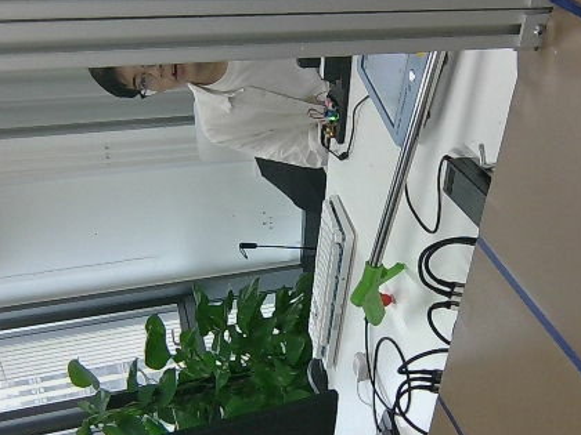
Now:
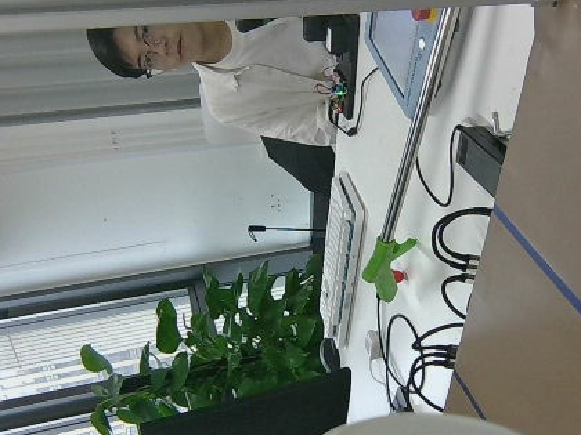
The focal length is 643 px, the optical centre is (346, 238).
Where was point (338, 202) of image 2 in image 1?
[328, 224]
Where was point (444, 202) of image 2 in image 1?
[432, 229]
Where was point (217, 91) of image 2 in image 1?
[211, 112]
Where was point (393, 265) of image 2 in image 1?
[381, 289]
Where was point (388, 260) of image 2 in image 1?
[376, 284]
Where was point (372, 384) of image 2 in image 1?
[359, 406]
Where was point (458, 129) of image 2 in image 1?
[445, 159]
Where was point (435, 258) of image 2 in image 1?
[421, 285]
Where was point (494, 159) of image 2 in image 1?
[479, 190]
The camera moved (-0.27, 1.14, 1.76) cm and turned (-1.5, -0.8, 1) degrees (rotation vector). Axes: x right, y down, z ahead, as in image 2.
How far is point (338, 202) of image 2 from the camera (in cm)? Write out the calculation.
In image 1: (328, 224)
Lens distortion: small
Corrected for the turn = (328, 224) rotated by (1.5, 0.8, -1) degrees = (337, 207)
Shift in y = 207 − 202 = 5 px, too small to triangulate
Estimated depth ≈ 128.3 cm
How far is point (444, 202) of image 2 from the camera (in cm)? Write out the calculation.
In image 1: (432, 229)
Lens distortion: small
Corrected for the turn = (432, 229) rotated by (1.5, 0.8, -1) degrees = (441, 211)
Shift in y = 211 − 202 = 9 px, too small to triangulate
Estimated depth ≈ 88.2 cm
